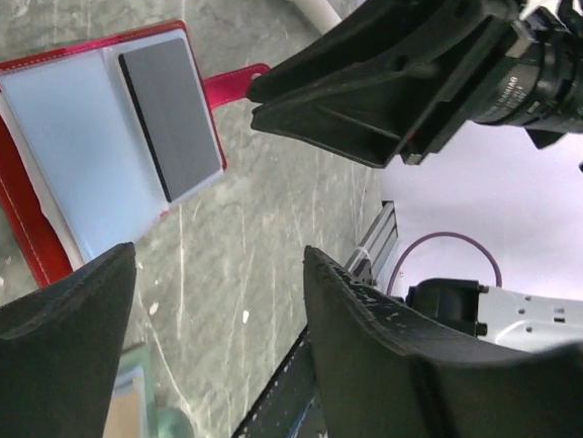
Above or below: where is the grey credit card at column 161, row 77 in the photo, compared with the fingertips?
Above.
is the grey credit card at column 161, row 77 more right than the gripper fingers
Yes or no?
No.
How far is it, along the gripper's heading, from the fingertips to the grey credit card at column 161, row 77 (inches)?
5.1
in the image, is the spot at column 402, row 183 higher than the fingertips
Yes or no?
Yes.
